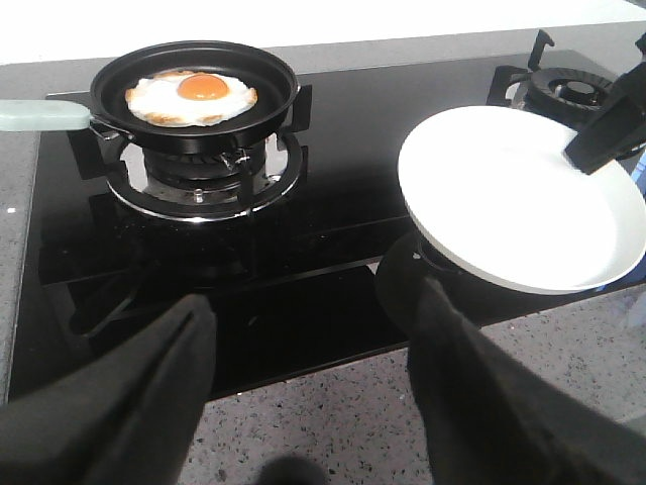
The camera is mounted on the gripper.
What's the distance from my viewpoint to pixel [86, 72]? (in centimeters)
59.9 centimeters, roughly.
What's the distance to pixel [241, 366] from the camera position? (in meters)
Roughly 0.310 meters from the viewpoint.
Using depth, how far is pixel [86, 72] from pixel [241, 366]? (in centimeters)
That's roughly 45.9 centimeters.
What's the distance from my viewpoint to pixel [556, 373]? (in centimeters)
Approximately 32.6 centimeters.
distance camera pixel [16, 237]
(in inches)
I'd say 15.2 inches.
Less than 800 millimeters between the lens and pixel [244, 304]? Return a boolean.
true
